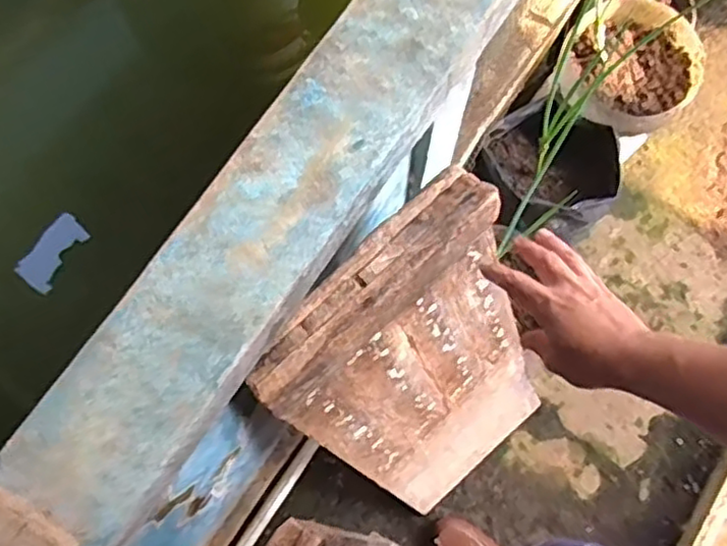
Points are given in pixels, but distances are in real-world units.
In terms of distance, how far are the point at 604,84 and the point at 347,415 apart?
2.847ft

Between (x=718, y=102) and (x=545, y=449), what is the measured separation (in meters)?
0.86

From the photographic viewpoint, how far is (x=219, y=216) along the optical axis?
1.948 ft

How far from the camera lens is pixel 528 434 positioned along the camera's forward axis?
52.40 inches

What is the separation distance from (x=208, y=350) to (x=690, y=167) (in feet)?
4.15

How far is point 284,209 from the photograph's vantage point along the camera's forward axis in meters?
0.61

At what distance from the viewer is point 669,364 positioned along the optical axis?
51.1 cm

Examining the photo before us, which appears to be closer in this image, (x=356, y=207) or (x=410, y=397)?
(x=356, y=207)

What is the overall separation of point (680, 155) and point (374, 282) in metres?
1.11

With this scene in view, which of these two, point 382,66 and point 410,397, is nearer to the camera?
point 382,66

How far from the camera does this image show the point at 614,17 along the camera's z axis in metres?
1.34

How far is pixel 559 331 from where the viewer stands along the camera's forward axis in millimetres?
572

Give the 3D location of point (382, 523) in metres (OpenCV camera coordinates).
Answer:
(0.035, 0.460, 1.278)

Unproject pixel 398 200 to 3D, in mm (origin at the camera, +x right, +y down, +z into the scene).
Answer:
(44, -91, 865)

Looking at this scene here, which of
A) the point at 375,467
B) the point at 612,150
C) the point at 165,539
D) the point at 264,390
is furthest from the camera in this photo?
the point at 612,150

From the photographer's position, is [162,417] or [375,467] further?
[375,467]

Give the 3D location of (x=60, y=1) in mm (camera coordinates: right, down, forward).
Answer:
(-671, -601, 1537)

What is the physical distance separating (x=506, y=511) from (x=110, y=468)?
36.37 inches

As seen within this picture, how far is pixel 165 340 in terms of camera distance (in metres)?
0.57

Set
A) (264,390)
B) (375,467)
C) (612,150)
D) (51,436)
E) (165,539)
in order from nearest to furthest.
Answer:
(51,436), (264,390), (165,539), (375,467), (612,150)

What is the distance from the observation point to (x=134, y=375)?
564mm

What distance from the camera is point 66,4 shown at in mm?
1547

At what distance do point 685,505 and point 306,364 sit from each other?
96.2 cm
